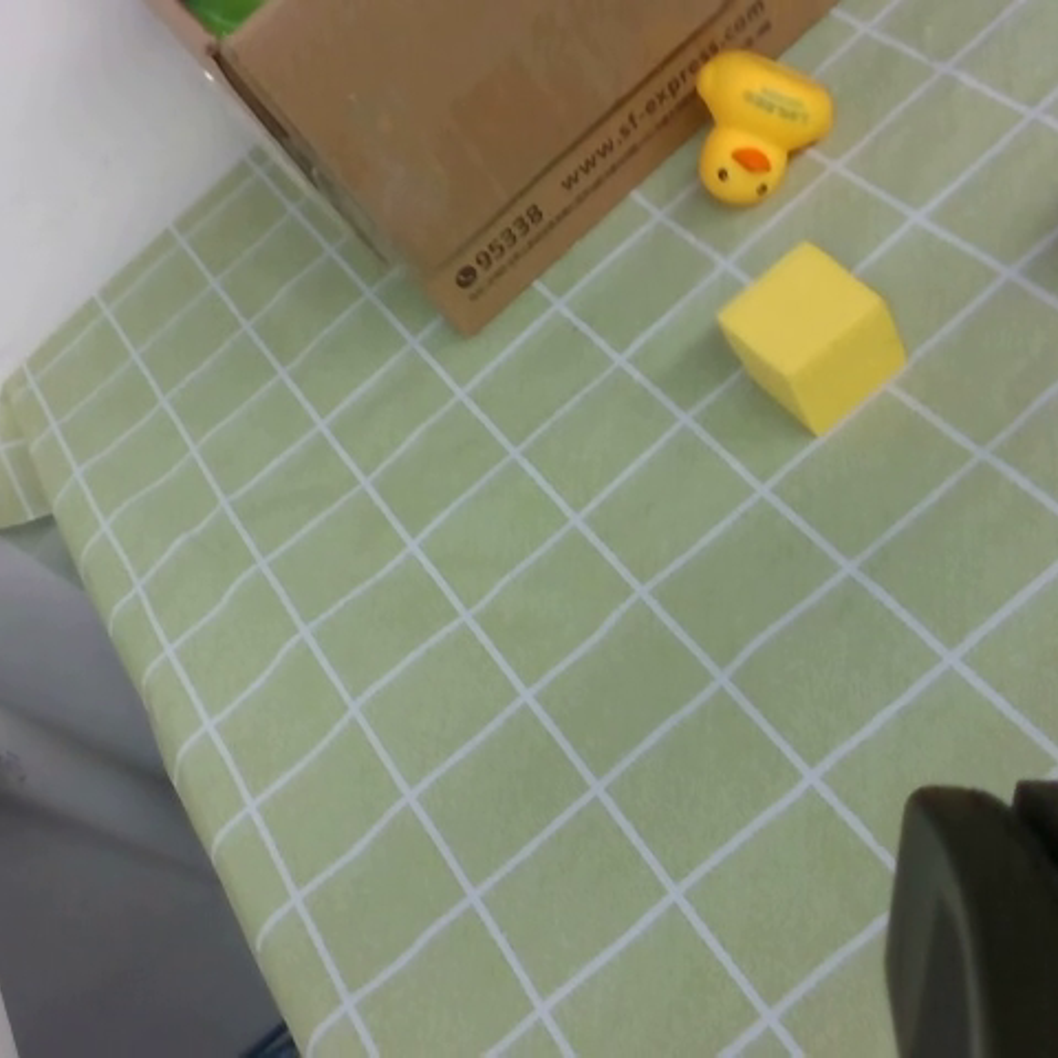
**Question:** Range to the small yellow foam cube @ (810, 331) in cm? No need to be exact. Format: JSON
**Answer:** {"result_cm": 39}

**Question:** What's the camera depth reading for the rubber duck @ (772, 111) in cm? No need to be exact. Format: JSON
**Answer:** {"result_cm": 45}

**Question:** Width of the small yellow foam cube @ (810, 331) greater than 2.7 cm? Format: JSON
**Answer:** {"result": true}

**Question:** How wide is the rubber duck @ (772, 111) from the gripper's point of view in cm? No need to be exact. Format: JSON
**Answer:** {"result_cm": 4}

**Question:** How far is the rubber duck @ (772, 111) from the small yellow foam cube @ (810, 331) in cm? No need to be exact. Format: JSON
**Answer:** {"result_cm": 10}

